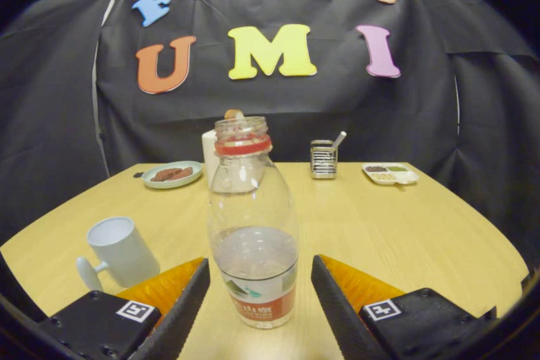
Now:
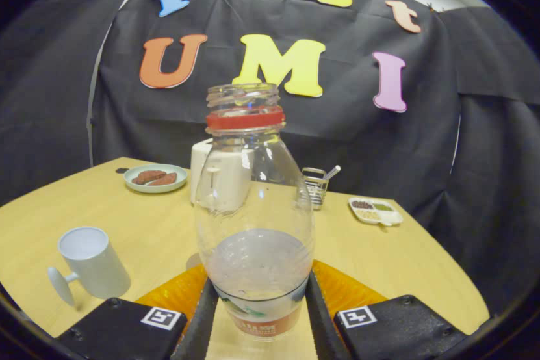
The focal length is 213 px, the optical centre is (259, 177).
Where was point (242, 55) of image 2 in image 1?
[232, 48]
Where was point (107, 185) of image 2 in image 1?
[127, 190]
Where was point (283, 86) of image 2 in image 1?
[278, 70]
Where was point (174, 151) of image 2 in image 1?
[186, 148]
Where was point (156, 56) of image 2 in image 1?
[151, 63]
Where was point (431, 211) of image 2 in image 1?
[449, 169]
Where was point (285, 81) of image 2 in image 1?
[279, 65]
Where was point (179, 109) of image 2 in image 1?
[183, 108]
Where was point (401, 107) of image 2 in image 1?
[395, 73]
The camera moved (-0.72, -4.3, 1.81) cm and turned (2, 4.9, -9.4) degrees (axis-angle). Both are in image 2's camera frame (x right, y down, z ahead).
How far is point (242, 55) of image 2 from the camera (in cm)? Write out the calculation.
Same point in image 1: (232, 48)
Lens distortion: too large to triangulate
Estimated depth ≈ 72.0 cm
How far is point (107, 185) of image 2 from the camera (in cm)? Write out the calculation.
Same point in image 1: (127, 190)
Lens distortion: too large to triangulate
Estimated depth ≈ 54.9 cm
